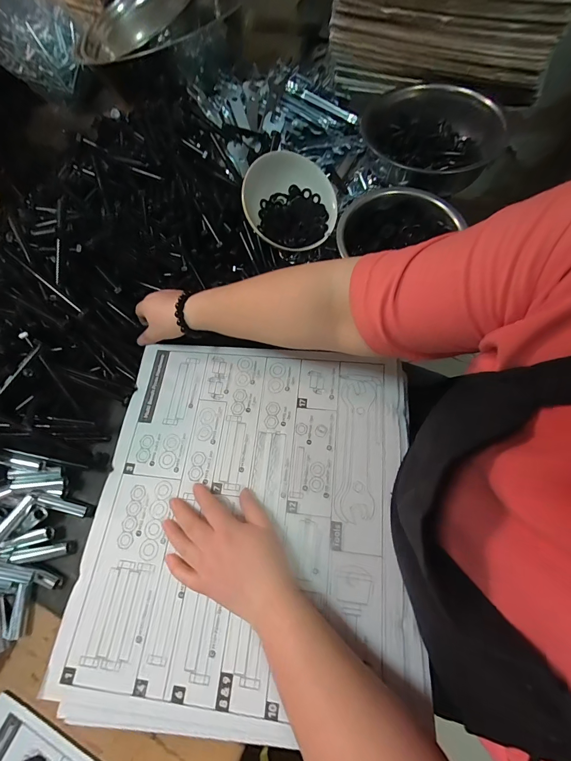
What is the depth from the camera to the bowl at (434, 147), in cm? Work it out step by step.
Opposite edges: (362, 135), (508, 136)
Physical size across the line of sight ≈ 23.4 cm
Size in pixels = sqrt((508 - 362)^2 + (136 - 135)^2) = 146 px
Focal length ≈ 340 px
Depth = focal length * physical size / size in pixels = 340 * 23.4 / 146 = 54.5 cm
